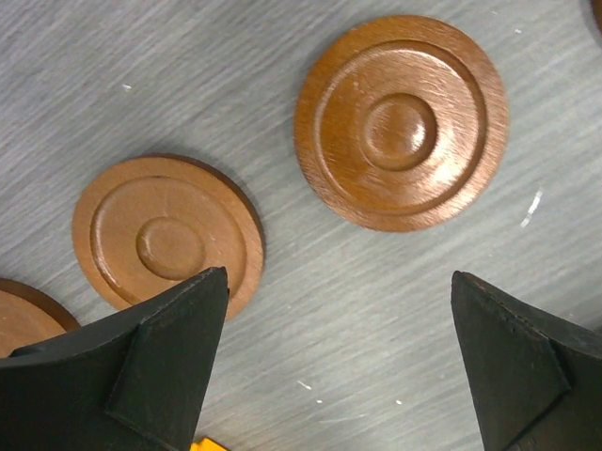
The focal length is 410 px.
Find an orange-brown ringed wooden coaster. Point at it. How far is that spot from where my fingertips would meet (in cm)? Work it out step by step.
Where the fingertips would meet: pixel (338, 277), depth ≈ 14.9 cm
Orange-brown ringed wooden coaster: pixel (402, 112), depth ≈ 20.8 cm
Forward = object depth - fingertip depth = 20.8 - 14.9 = 5.9 cm
Right of the fingertips ≈ 3.2 cm
Down from the fingertips ≈ -7.7 cm
Straight-line distance = √(forward² + right² + down²) = √(5.9² + 3.2² + (-7.7)²) = 10.2 cm
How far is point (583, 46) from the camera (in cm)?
20.2
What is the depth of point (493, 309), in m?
0.107
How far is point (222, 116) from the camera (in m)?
0.216
